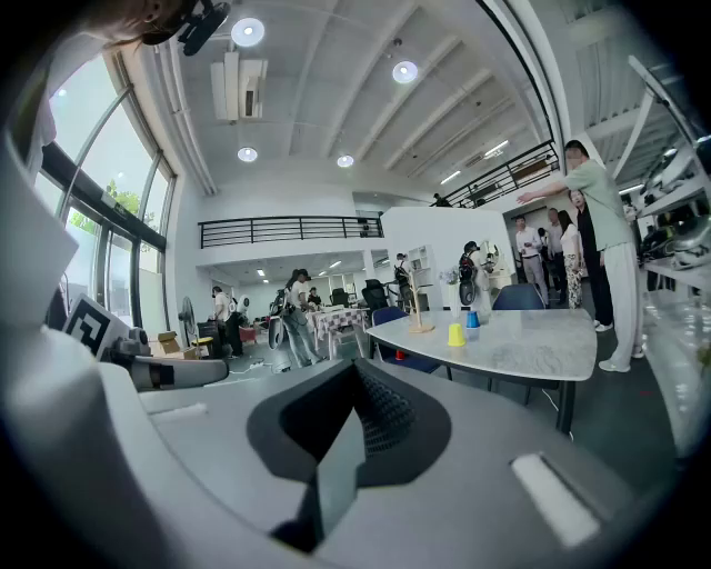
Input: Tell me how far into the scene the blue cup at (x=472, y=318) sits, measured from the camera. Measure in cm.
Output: ~72 cm
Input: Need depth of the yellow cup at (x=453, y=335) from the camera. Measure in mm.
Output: ~603 mm
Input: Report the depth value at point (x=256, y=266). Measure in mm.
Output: ~5216 mm
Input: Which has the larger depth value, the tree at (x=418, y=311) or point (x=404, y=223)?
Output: Point (x=404, y=223)
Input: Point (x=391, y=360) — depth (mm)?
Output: ~1196 mm
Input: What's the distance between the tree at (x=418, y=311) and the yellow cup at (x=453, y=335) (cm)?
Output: ~33 cm
